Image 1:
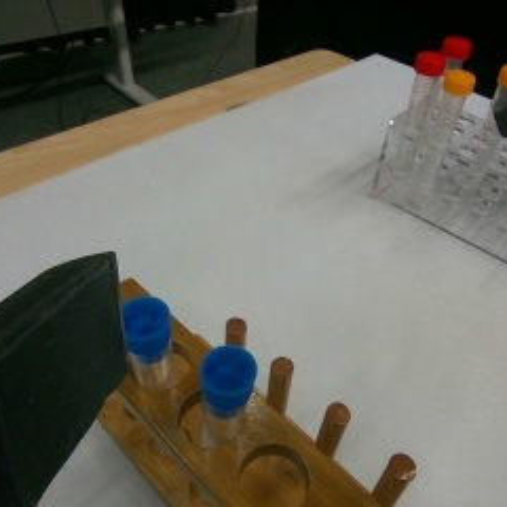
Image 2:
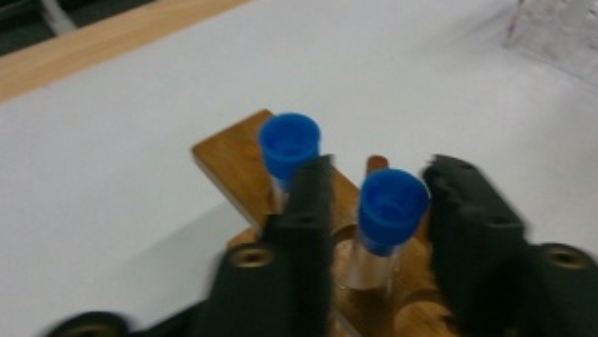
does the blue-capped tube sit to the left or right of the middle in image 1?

left

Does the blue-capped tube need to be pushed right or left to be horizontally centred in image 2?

left

